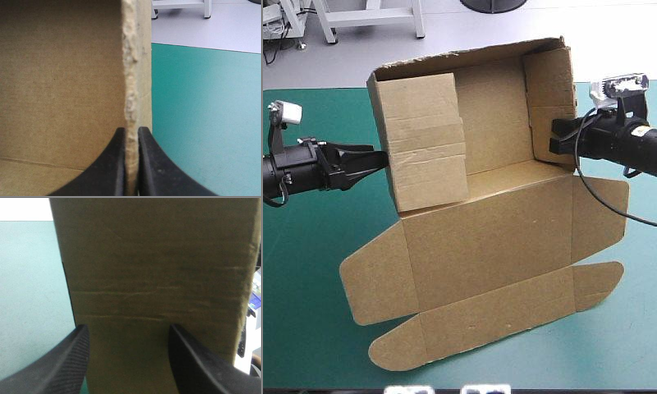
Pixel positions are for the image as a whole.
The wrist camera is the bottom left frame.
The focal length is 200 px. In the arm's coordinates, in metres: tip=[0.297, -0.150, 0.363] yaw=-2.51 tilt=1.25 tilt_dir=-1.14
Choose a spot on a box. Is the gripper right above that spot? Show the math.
Box: pixel (155, 259)
Going straight down, the gripper lands at: (98, 370)
Error right in the picture: about -0.009 m, after correcting for the viewing angle (in raw pixels, the point is right of the landing spot)
Error up in the picture: about 0.025 m
Picture right, in the arm's axes = (cos(yaw), sin(yaw)) = (cos(-2.51), sin(-2.51)) = (-0.807, -0.590)
Picture up, in the arm's axes = (-sin(yaw), cos(yaw)) = (0.590, -0.807)
Move = error right * picture right + error up * picture up = -0.009 * (-0.807, -0.590) + 0.025 * (0.590, -0.807) = (0.022, -0.015) m
New position = tip + move = (0.297, -0.150) + (0.022, -0.015) = (0.319, -0.165) m
Length of the move = sqrt(0.022^2 + (-0.015)^2) = 0.027 m
Lined up (within 0.02 m)? 0.027 >= 0.02, so no
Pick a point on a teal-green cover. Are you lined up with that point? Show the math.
Teal-green cover: pixel (29, 300)
Going straight down, the gripper lands at: (98, 370)
Error right in the picture: about -0.074 m
Error up in the picture: about 0.248 m
Picture right, in the arm's axes = (cos(yaw), sin(yaw)) = (cos(-2.51), sin(-2.51)) = (-0.807, -0.590)
Picture up, in the arm's axes = (-sin(yaw), cos(yaw)) = (0.590, -0.807)
Move = error right * picture right + error up * picture up = -0.074 * (-0.807, -0.590) + 0.248 * (0.590, -0.807) = (0.206, -0.156) m
New position = tip + move = (0.297, -0.150) + (0.206, -0.156) = (0.503, -0.306) m
Length of the move = sqrt(0.206^2 + (-0.156)^2) = 0.258 m
Lined up (within 0.02 m)? 0.258 >= 0.02, so no
